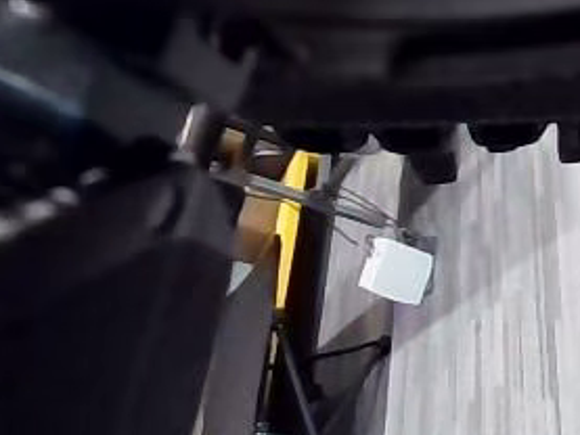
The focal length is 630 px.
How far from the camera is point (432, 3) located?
0.167ft

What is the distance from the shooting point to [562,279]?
1168 mm

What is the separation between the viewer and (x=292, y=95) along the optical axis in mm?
66

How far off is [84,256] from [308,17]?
26mm

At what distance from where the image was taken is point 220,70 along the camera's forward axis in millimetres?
60

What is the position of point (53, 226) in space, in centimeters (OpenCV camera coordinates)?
(-1.7, 0.1, 4.9)

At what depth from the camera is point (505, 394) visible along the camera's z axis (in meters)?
1.231

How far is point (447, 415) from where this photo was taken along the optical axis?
4.662 feet

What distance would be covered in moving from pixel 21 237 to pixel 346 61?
31 millimetres

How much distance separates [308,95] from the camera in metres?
0.066

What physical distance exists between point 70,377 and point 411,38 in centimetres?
4.0

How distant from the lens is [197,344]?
6.5 cm

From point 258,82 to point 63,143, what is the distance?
0.062 ft

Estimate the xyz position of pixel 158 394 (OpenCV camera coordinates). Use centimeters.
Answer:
(-1.2, 1.7, 6.1)

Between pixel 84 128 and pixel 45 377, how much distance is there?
1.9 cm

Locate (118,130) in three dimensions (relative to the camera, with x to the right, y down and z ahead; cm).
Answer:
(-1.3, -0.7, 5.5)

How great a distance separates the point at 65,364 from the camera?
0.052 meters
